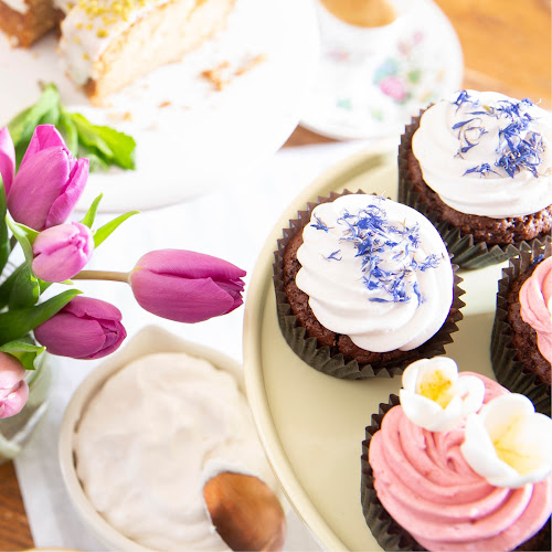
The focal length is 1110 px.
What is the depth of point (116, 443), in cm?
51.9
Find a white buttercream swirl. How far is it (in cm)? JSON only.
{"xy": [354, 293], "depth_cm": 41.5}
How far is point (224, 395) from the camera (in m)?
0.534
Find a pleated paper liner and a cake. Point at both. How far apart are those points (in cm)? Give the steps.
Pleated paper liner: at (332, 356), depth ≈ 43.5 cm
Cake: at (364, 287), depth ≈ 41.4 cm
Offset in the image plane ≈ 2.9 cm
Depth offset = 43.5 - 41.4 = 2.1 cm
Distance = √(offset in the image plane² + depth offset²) = √(2.9² + 2.1²) = 3.6 cm
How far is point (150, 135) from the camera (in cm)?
57.7
